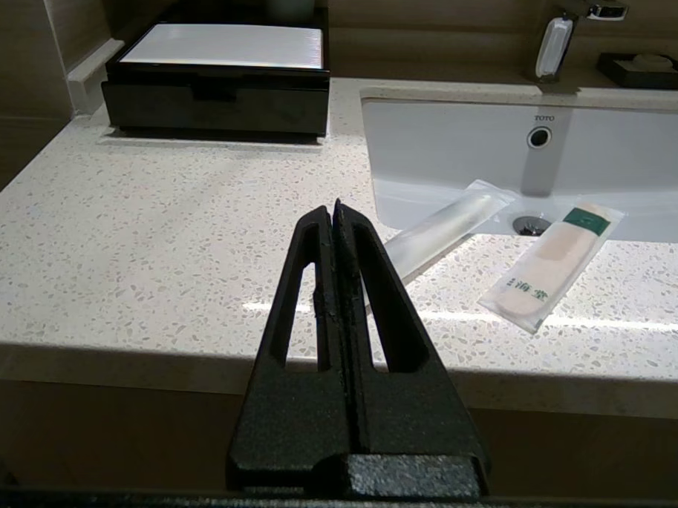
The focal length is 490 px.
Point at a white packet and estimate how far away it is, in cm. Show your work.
Location: (524, 295)
Endpoints: (533, 244), (576, 277)
Size in pixels = √((576 − 533)² + (277 − 244)²) = 54 px
True size ≈ 3.8 cm
Depth = focal length × true size / size in pixels = 490 × 3.8 / 54 = 34.5 cm
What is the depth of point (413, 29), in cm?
66.0
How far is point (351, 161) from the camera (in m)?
0.460
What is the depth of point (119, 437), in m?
0.358
